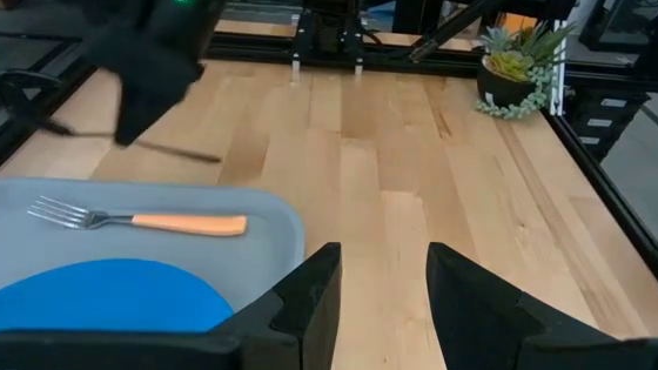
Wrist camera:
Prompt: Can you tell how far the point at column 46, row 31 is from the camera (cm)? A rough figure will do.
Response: Maybe 294cm.

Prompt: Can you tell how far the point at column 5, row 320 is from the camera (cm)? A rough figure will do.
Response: Maybe 30cm.

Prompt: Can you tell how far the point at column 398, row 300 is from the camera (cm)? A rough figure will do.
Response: Maybe 35cm.

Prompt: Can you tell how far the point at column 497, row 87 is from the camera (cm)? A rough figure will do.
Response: Maybe 59cm.

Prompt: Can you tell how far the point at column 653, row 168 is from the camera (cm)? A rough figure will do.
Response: Maybe 215cm.

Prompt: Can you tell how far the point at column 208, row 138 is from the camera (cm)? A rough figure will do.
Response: Maybe 51cm.

